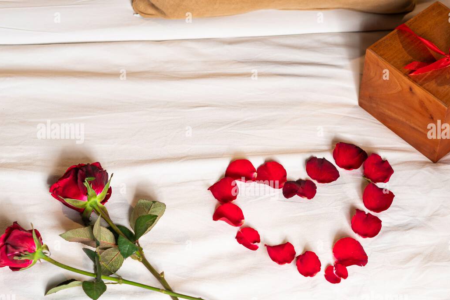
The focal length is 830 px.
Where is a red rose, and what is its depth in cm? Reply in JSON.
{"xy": [78, 185], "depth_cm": 79.9}
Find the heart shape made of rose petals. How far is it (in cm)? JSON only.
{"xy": [308, 192], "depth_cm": 86.1}
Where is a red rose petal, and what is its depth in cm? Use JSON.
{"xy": [321, 170], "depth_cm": 87.2}
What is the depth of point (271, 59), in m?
0.959
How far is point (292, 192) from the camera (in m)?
0.865
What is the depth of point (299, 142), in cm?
90.2
